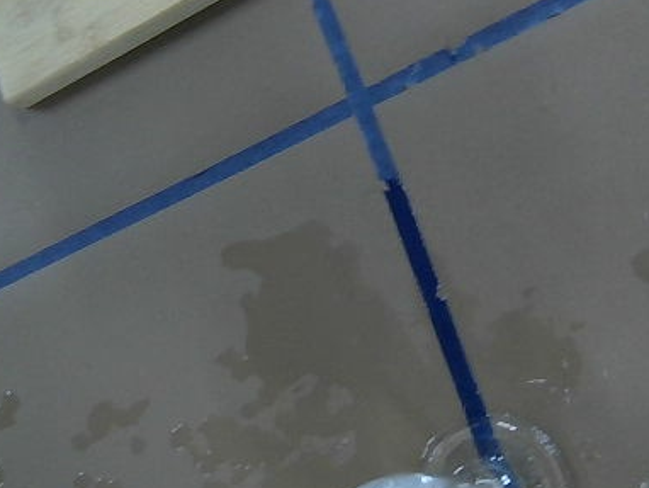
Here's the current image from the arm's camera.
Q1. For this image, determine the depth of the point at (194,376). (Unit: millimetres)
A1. 420 mm

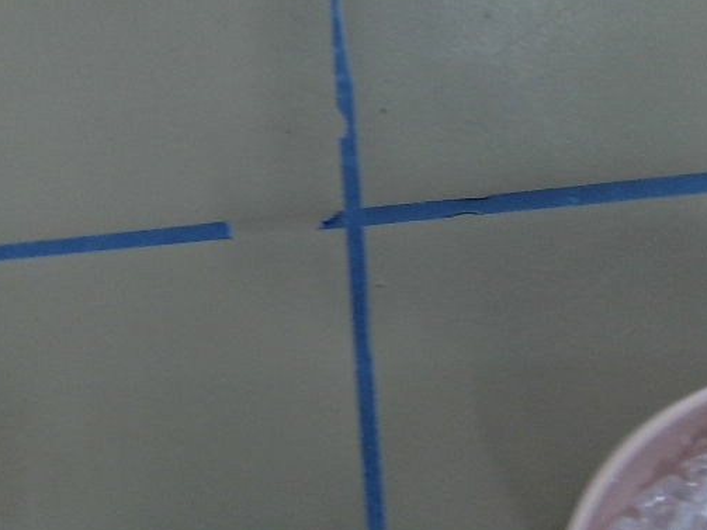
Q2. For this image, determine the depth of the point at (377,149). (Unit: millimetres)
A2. 355 mm

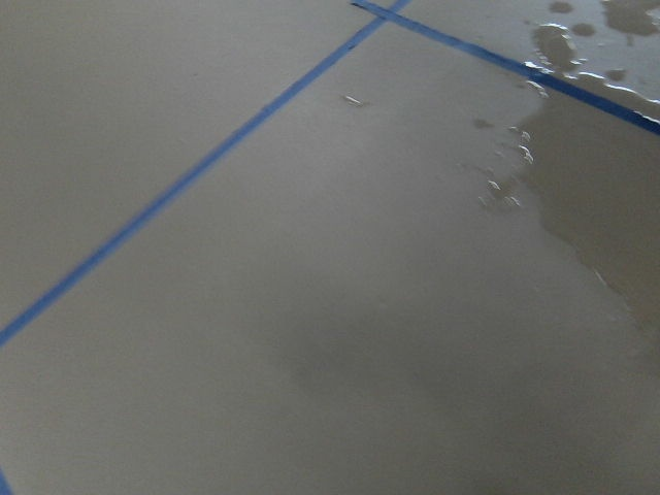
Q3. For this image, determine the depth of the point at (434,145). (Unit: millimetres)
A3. 321 mm

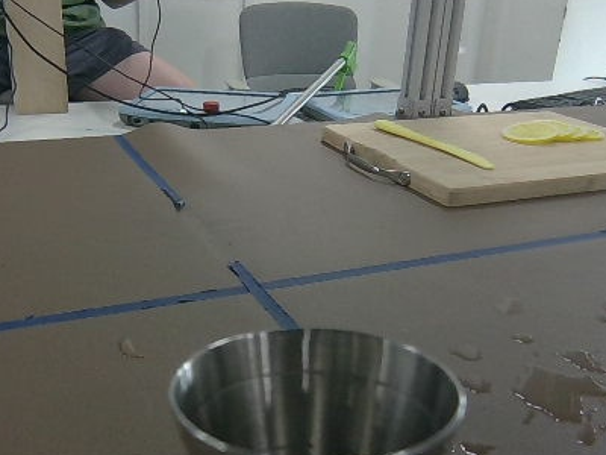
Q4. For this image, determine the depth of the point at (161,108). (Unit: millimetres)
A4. 1241 mm

